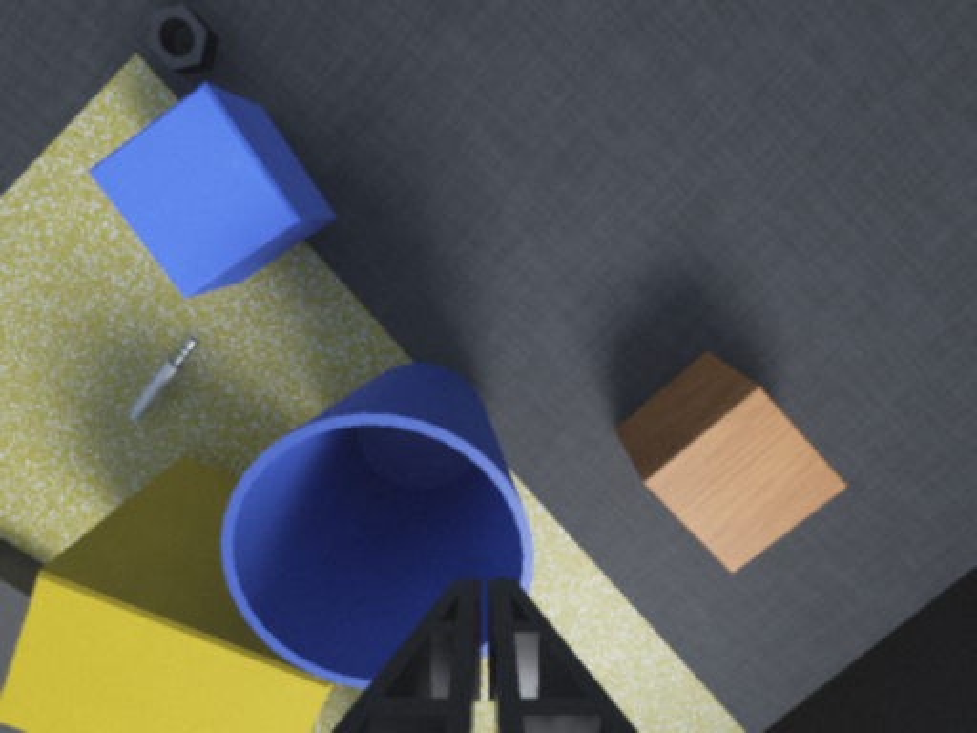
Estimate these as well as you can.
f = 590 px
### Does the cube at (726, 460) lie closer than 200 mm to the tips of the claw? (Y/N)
Y

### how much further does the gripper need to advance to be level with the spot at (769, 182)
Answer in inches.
approx. 5.6 in

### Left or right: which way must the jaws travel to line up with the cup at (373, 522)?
left

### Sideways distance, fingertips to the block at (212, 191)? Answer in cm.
left: 8.6 cm

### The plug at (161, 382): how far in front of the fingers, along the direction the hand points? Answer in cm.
approx. 14.3 cm

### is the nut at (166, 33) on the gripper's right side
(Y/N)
N

